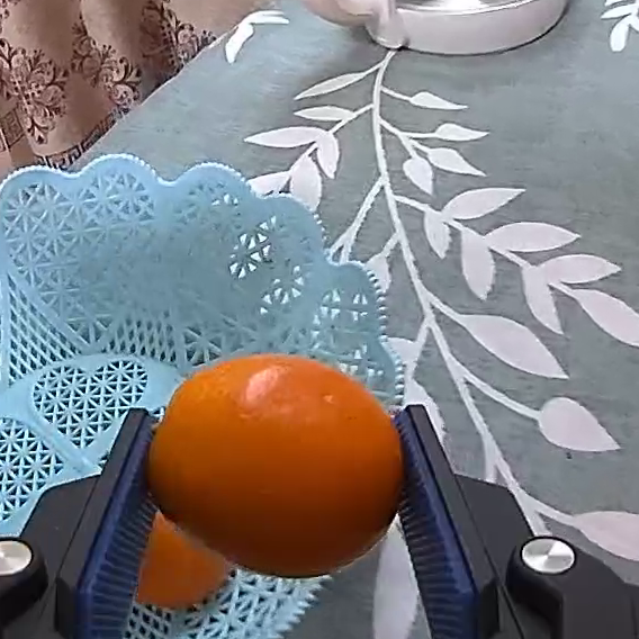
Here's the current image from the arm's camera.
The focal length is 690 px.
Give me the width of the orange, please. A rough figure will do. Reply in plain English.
The orange is approximately 4 centimetres in width.
